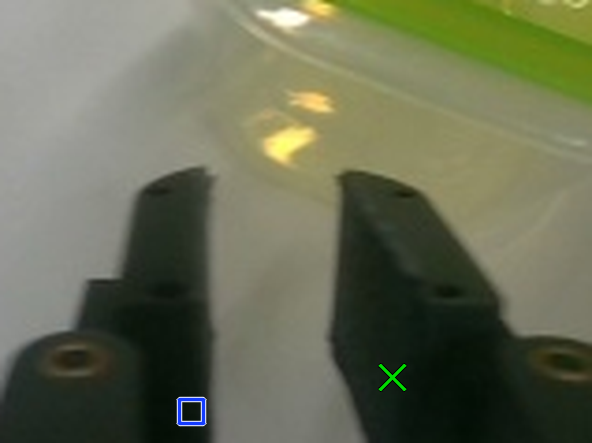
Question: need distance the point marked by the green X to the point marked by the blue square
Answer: 0.9 inches

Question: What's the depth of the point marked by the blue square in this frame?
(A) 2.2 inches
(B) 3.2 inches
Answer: B

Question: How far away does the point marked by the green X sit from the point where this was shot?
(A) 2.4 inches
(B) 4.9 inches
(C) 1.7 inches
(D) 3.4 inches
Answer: D

